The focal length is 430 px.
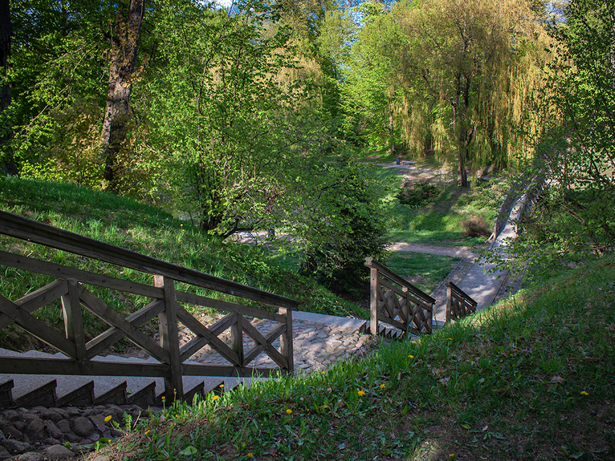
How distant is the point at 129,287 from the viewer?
295 cm

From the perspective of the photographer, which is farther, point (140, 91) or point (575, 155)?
point (140, 91)

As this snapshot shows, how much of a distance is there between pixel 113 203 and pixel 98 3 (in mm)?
12047

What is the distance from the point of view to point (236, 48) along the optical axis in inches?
380

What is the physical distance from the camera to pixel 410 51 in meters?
24.8

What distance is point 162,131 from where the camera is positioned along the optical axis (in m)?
9.59

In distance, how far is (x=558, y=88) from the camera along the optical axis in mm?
9469

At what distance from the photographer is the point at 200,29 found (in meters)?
9.43

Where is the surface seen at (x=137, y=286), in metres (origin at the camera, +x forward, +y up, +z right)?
(2.99, -0.39, -1.17)

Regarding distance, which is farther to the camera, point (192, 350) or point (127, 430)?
point (192, 350)

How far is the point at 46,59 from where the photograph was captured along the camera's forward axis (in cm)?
1636

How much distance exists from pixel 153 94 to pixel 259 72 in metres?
2.69

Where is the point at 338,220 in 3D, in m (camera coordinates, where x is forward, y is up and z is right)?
(9.60, 0.23, 0.70)

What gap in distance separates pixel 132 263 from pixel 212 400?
46.7 inches

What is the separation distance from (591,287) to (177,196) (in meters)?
8.31

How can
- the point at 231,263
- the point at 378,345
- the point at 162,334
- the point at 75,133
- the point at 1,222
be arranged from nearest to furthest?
1. the point at 1,222
2. the point at 162,334
3. the point at 378,345
4. the point at 231,263
5. the point at 75,133

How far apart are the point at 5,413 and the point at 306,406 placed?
195cm

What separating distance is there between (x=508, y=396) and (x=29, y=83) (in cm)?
1935

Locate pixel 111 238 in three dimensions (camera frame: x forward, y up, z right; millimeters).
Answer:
(7273, -128, -3276)

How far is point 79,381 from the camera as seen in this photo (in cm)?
316

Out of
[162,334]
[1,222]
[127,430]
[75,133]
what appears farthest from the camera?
[75,133]

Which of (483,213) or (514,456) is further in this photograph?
(483,213)

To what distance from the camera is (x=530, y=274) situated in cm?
887
